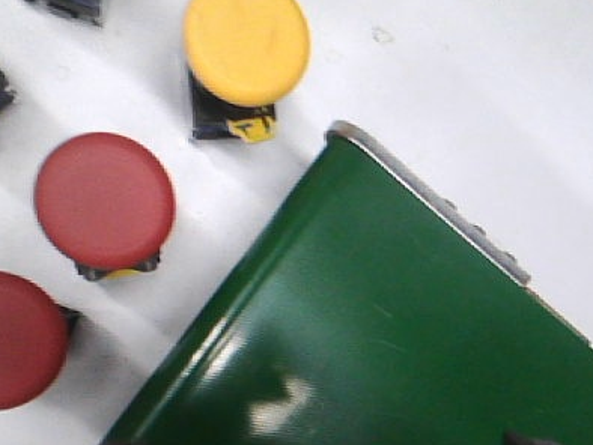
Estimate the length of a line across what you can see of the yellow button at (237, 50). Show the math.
Actual span ≈ 3.7 cm
Edges: (185, 50), (309, 50)
Span in pixels = 309 - 185 = 124 px
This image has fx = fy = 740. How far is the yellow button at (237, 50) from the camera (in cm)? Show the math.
Distance from the camera = focal length · actual span / span in pixels = 740 · 3.7 / 124 = 22.1 cm
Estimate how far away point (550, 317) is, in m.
0.25
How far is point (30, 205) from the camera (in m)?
0.27
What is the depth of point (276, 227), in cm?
23.1
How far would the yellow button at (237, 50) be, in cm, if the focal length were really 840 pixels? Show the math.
Distance from the camera = focal length · actual span / span in pixels = 840 · 3.7 / 124 = 25.1 cm
